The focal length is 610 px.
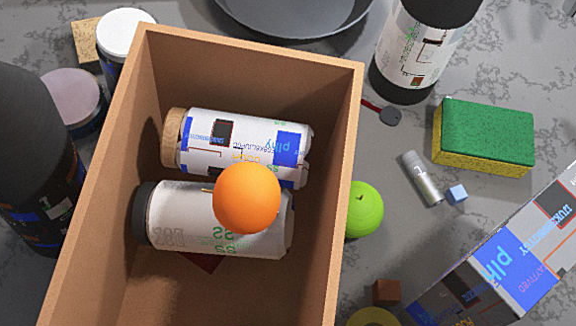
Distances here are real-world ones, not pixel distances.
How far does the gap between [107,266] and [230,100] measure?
0.646 ft

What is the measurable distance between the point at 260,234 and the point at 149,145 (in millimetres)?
165

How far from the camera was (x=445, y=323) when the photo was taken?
0.57 m

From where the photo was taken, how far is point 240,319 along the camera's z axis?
0.64 meters

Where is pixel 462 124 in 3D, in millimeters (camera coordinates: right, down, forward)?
(211, -46, 729)

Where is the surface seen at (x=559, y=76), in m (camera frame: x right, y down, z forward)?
(0.373, -0.119, 0.826)

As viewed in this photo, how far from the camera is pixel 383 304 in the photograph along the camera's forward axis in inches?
25.85

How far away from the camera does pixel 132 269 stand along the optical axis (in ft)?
2.13

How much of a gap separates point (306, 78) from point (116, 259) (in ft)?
0.80

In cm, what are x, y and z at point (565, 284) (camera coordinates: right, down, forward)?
(32.0, 14.0, 69.4)

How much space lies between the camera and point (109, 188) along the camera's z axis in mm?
499

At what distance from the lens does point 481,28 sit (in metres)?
0.85

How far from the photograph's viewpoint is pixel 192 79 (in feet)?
1.91

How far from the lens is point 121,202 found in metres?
0.55

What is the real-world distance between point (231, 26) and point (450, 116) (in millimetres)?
308

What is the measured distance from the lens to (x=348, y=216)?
0.65 m
